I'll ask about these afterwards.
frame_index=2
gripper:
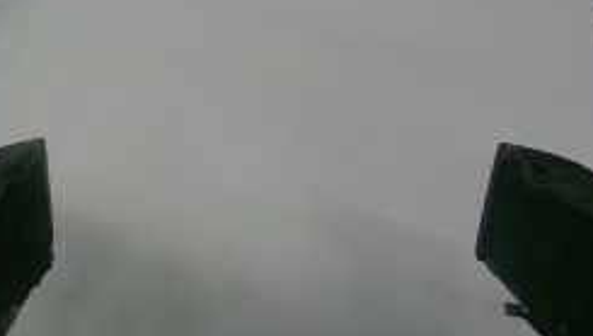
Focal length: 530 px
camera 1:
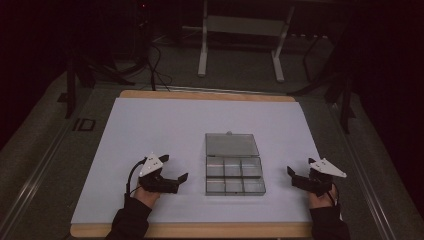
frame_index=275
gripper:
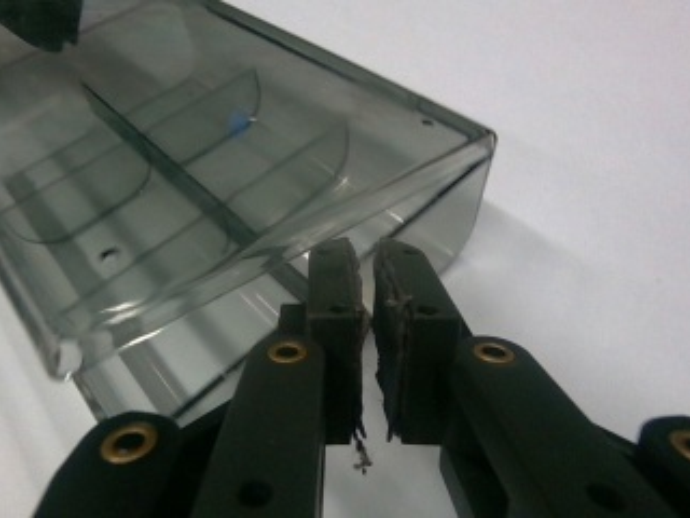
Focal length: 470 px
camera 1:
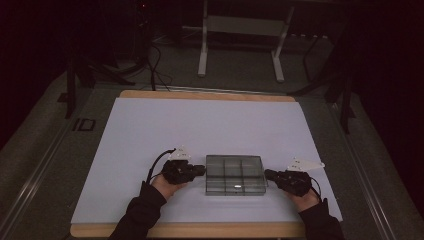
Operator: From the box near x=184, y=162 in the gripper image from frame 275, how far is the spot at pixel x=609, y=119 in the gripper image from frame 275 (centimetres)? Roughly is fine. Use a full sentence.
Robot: A string stretched from the box near x=184, y=162 in the gripper image from frame 275 to the spot at pixel x=609, y=119 in the gripper image from frame 275 would measure 19 cm.
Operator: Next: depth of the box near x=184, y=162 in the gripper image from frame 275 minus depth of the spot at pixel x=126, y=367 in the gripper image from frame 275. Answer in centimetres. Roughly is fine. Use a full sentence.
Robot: With the spot at pixel x=126, y=367 in the gripper image from frame 275 set to zero depth, the box near x=184, y=162 in the gripper image from frame 275 sits at 5 cm.
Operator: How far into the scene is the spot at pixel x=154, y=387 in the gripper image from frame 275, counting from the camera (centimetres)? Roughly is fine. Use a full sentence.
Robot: The spot at pixel x=154, y=387 in the gripper image from frame 275 has a depth from the camera of 14 cm.
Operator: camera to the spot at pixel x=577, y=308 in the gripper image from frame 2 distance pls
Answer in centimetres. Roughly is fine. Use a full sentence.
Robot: The camera sees the spot at pixel x=577, y=308 in the gripper image from frame 2 at a depth of 8 cm.
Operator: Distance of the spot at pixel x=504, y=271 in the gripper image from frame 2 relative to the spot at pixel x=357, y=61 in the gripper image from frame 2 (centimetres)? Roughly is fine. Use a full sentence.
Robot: The vector from the spot at pixel x=357, y=61 in the gripper image from frame 2 to the spot at pixel x=504, y=271 in the gripper image from frame 2 has a length of 12 cm.
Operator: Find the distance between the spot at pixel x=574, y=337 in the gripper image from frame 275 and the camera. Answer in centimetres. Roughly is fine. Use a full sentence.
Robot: The distance from the camera to the spot at pixel x=574, y=337 in the gripper image from frame 275 is 15 cm.
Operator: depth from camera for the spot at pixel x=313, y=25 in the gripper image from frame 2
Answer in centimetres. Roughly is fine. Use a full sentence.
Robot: The distance between the lens and the spot at pixel x=313, y=25 in the gripper image from frame 2 is 21 cm.
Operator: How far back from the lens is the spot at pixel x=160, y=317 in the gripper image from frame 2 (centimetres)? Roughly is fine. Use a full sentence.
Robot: The picture puts the spot at pixel x=160, y=317 in the gripper image from frame 2 at a depth of 12 cm.
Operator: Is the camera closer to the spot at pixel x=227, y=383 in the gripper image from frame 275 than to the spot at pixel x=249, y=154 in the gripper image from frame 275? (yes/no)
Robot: yes
